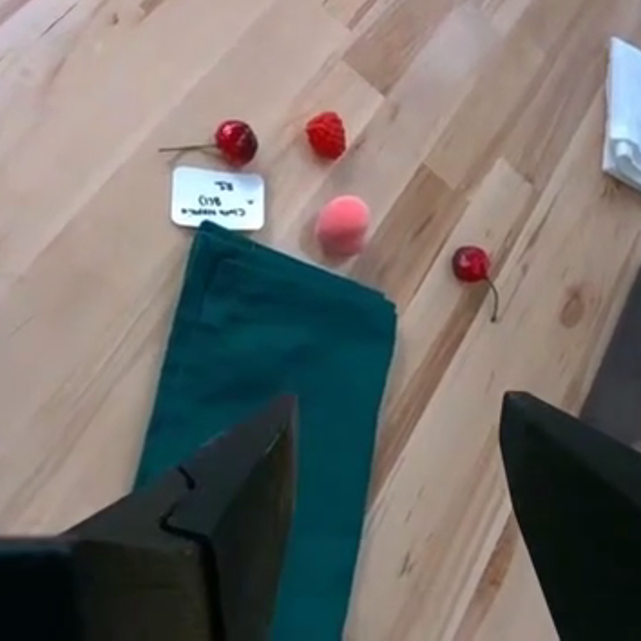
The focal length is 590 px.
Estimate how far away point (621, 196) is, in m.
0.47
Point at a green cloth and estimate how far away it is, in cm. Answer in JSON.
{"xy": [283, 330], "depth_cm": 32.3}
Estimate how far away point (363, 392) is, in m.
0.34
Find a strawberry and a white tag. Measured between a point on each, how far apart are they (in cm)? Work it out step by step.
Strawberry: at (323, 127), depth ≈ 34.5 cm
White tag: at (218, 196), depth ≈ 32.9 cm
Offset in the image plane ≈ 7.3 cm
Depth offset = 34.5 − 32.9 = 1.6 cm
Straight-line distance = √(offset in the image plane² + depth offset²) = √(7.3² + 1.6²) = 7.5 cm
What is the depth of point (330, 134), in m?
0.35
